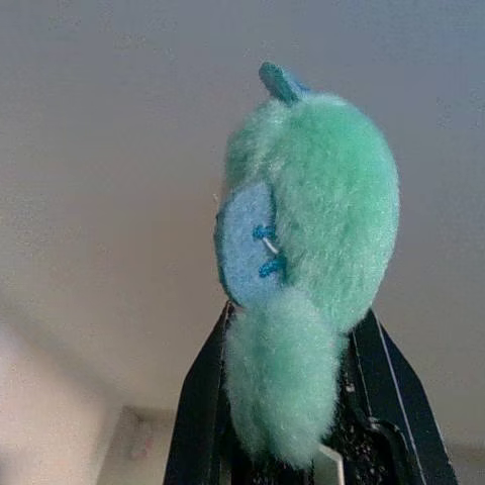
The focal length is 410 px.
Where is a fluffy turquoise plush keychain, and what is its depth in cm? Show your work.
Pixel: (306, 226)
Opposite edges: (272, 454), (326, 94)
Size in pixels = √((326 - 272)² + (454 - 94)²) = 364 px
True size ≈ 6.6 cm
Depth = focal length × true size / size in pixels = 410 × 6.6 / 364 = 7.4 cm
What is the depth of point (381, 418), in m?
0.066
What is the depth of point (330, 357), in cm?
6.6
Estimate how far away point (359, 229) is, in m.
0.071
